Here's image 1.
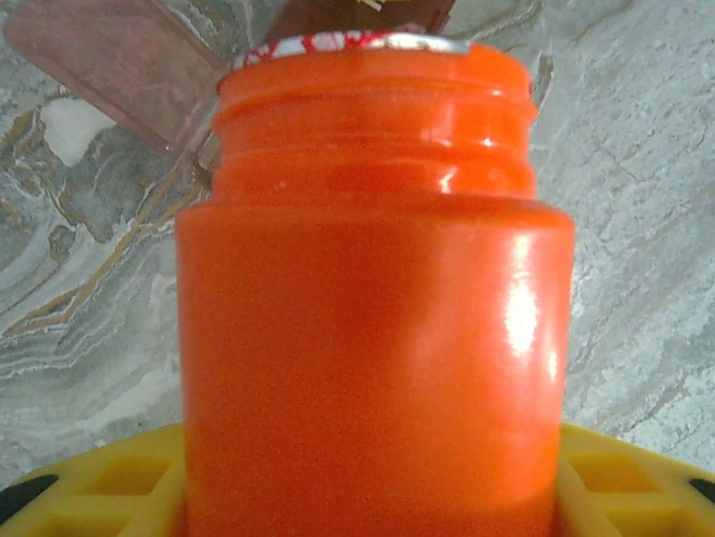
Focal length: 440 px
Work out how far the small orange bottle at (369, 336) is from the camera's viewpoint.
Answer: Maybe 5.0 cm.
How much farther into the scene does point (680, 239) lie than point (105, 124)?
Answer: Around 3.0 cm, I think.
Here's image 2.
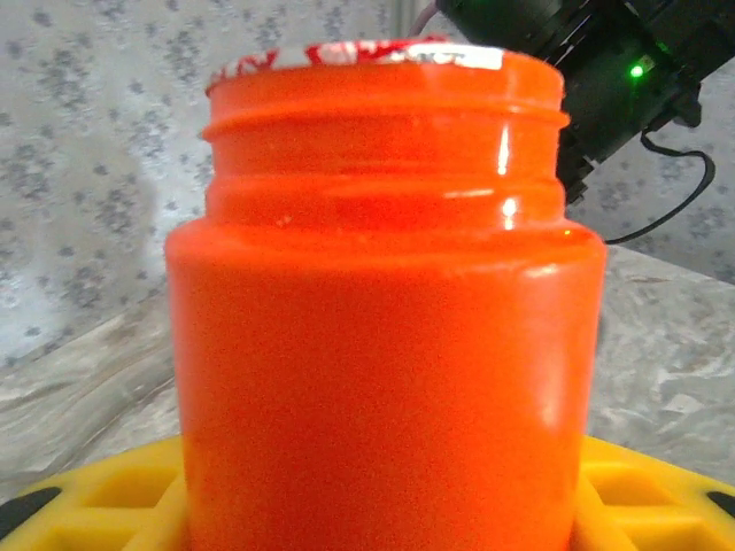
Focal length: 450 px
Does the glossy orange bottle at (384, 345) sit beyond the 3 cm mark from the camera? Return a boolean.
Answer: True
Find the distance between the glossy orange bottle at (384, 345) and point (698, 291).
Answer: Close to 60.8 cm.
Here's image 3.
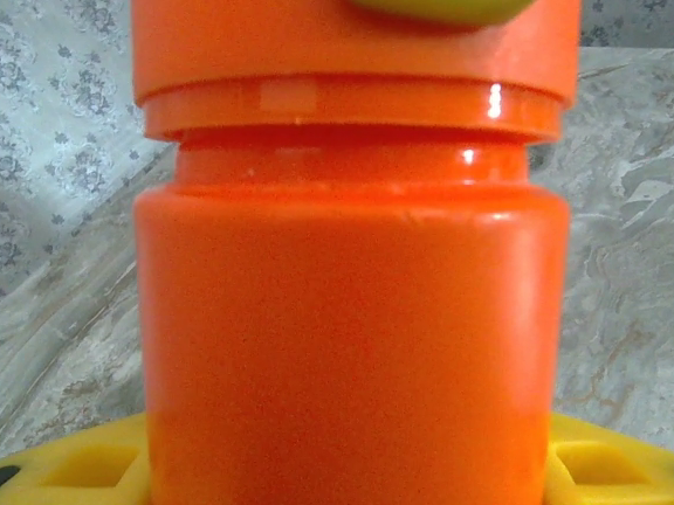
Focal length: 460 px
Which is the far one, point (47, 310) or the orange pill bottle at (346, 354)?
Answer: Point (47, 310), it's more distant.
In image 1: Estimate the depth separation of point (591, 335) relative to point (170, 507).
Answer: Looks like 8.9 cm.
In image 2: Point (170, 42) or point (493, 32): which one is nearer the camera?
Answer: Should be point (493, 32).
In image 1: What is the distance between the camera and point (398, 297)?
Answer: Approximately 4.9 cm.
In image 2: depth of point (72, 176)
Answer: It's roughly 41.9 cm from the lens.
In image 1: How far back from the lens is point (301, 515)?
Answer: It's 5.3 cm away.
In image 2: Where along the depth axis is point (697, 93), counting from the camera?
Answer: Approximately 21.4 cm.
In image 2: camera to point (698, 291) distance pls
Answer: It's 52.0 cm away.
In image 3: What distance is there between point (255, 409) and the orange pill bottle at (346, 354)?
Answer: Just about 1.2 cm.
